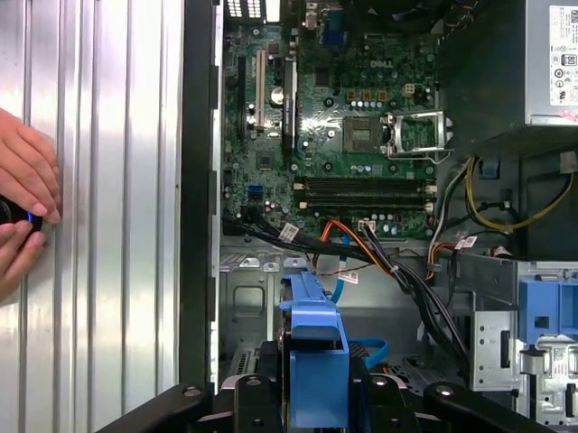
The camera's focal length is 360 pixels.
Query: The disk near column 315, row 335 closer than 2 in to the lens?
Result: no
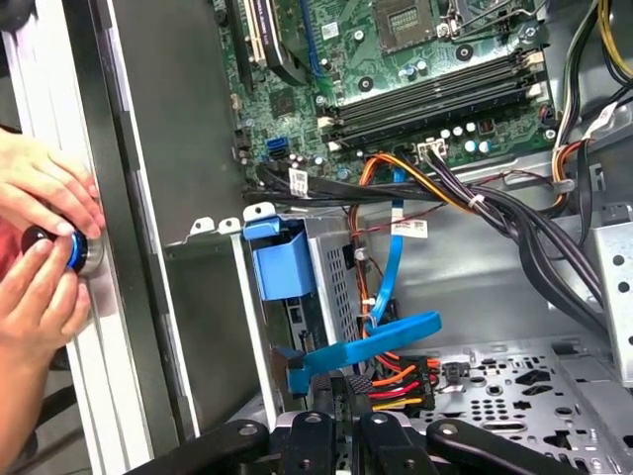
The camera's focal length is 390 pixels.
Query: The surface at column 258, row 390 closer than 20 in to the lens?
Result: yes
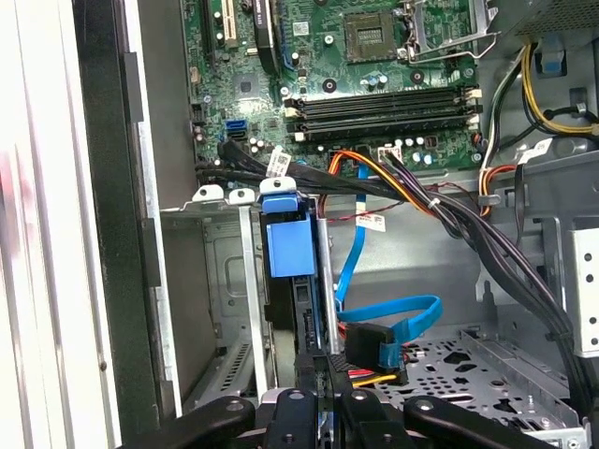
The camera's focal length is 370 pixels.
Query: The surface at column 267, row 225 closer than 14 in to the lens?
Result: yes
